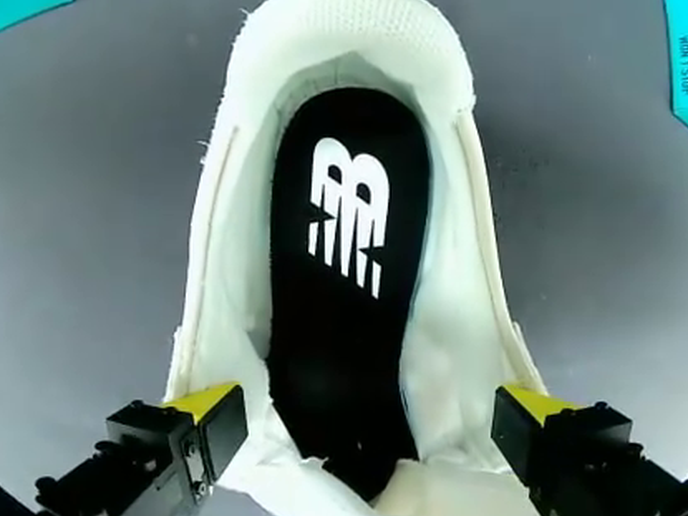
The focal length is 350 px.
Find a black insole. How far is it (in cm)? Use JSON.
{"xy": [350, 186], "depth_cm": 12.3}
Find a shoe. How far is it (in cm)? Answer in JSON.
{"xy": [345, 297], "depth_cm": 13.5}
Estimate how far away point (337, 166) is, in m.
0.12
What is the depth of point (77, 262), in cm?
15.0
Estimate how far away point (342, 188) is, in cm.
12.3
